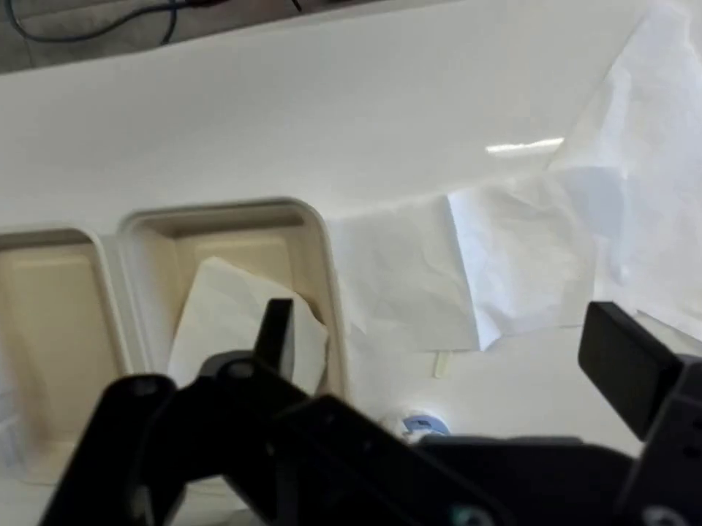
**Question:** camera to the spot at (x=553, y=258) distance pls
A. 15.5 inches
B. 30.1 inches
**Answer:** A

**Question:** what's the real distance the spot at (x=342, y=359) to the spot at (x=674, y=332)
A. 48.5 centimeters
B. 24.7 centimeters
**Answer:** B

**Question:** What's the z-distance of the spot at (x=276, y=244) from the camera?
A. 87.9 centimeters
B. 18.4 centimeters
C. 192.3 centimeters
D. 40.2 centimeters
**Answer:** D

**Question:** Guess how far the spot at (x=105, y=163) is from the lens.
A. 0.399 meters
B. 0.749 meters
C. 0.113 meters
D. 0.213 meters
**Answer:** A

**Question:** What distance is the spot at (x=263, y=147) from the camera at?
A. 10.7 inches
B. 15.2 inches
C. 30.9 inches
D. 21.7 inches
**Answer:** B

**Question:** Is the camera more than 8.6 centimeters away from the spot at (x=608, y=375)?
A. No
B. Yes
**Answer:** B

